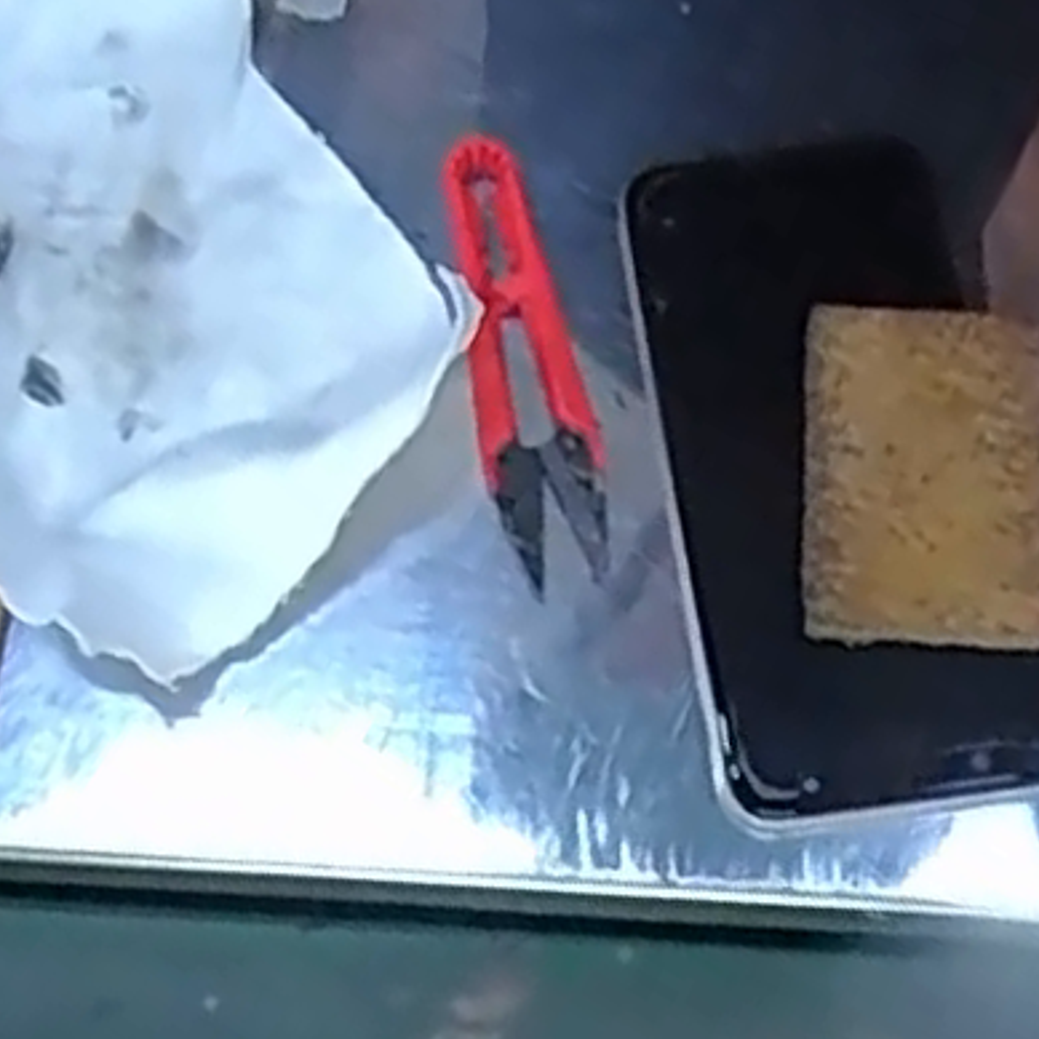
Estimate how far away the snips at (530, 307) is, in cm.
37.0
